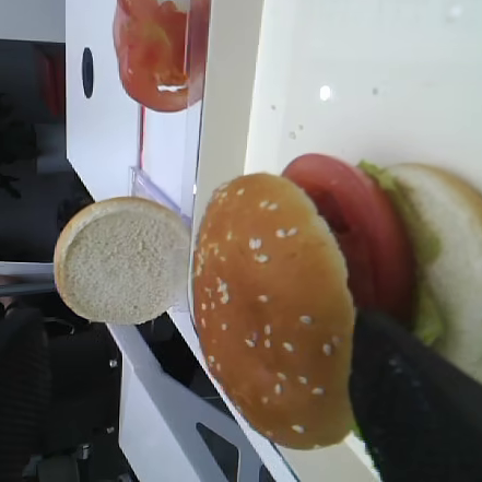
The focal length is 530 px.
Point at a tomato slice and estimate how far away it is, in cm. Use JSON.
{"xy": [350, 231], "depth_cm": 15.7}
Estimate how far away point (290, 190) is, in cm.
15.3
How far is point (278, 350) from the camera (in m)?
0.144
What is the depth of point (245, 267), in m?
0.149
